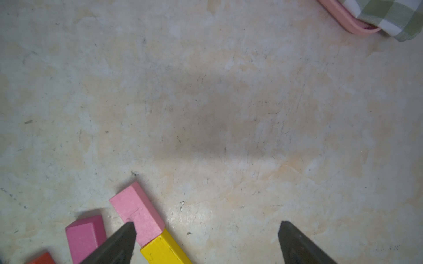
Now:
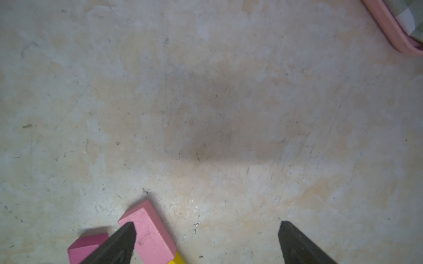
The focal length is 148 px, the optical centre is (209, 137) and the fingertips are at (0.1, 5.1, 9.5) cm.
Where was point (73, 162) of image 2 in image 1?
[69, 151]
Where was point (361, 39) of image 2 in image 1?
[315, 26]
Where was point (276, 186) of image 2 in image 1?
[253, 161]
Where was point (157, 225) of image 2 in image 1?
[145, 203]
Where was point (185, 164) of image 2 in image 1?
[168, 146]
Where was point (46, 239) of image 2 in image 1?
[47, 223]
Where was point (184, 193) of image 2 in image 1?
[169, 173]
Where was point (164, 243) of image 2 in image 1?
[152, 218]
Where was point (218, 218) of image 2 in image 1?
[202, 195]
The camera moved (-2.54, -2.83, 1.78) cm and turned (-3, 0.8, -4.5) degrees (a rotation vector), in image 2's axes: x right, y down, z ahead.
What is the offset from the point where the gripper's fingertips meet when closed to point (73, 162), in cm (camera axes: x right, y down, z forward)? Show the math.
Match in image 1: (69, 151)
Lens distortion: small
Without the rotation = (69, 151) rotated by (3, -0.8, 4.5) degrees = (65, 132)
Disparity in y = 132 - 162 = -30 px
Pixels from centre = 132 - 137 = -5 px
Depth = (focal length * move down - pixels from centre * move ahead) / disparity = (148 * (-2.83) - (-5) * 1.78) / (-30) = (-418.84 - (-8.9)) / (-30) = -409.94 / (-30) = 13.7 cm
Right of the camera ≈ -12.5 cm
Down from the camera ≈ 2.1 cm
From the fingertips = (right, down, depth) - fingertips = (-12.5, 2.1, 13.7) - (0.1, 5.1, 9.5) = (-12.6, -3.0, 4.2) cm
Between the fingers? no
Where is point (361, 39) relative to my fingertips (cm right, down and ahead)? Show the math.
Match in image 1: (315, 26)
Lens distortion: small
Without the rotation = (315, 26) rotated by (3, -0.8, 4.5) degrees = (325, 24)
Disparity in x = 325 - 361 = -36 px
Pixels from centre = 325 - 209 = 116 px
Depth = (focal length * move right - pixels from centre * move ahead) / disparity = (148 * (-2.54) - 116 * 1.78) / (-36) = (-375.92 - 206.48) / (-36) = -582.4 / (-36) = 16.2 cm
Right of the camera ≈ 16.6 cm
Down from the camera ≈ -10.0 cm
From the fingertips = (right, down, depth) - fingertips = (16.6, -10.0, 16.2) - (0.1, 5.1, 9.5) = (16.5, -15.1, 6.7) cm
Between the fingers? no
